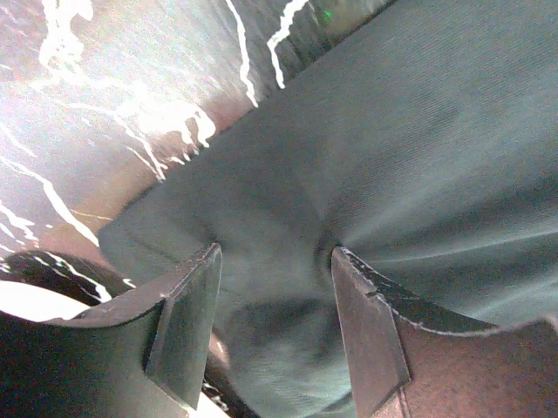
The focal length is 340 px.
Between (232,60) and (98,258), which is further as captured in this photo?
(98,258)

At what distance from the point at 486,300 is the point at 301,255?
8.8 centimetres

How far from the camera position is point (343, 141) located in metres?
0.126

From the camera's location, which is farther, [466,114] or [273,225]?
[273,225]

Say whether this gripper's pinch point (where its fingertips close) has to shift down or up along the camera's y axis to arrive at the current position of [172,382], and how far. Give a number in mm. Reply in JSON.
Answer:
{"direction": "down", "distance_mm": 24}

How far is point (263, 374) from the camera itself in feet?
0.735

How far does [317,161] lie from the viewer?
0.133 metres

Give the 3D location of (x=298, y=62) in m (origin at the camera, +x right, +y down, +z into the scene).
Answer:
(0.006, -0.049, 0.111)

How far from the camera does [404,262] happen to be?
0.153 meters

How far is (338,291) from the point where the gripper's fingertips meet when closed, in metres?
0.031

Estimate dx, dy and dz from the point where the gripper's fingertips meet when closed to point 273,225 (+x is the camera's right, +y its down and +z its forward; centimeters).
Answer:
(-0.1, -1.3, 0.5)

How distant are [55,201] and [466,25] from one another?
193 millimetres

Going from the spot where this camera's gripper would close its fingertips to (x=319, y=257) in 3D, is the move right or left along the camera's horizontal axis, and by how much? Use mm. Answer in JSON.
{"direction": "right", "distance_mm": 20}

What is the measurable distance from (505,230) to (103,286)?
8.51 inches

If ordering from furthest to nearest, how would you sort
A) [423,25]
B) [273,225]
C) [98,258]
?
[98,258] > [273,225] > [423,25]

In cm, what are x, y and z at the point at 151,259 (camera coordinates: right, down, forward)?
(-7.0, 2.6, 18.4)

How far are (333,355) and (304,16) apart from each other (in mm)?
176

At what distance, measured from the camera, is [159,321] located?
0.250 ft

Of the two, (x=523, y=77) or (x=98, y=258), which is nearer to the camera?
(x=523, y=77)

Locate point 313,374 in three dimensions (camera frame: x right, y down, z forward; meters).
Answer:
(0.021, 0.102, 0.214)

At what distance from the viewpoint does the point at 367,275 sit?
10.9 cm

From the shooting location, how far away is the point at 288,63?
112 mm

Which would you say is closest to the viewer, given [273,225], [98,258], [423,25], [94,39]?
[423,25]

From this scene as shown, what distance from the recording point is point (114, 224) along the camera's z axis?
17.4cm

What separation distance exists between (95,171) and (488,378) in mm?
165

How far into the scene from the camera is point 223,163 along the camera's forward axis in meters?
0.141

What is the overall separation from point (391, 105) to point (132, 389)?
0.108 meters
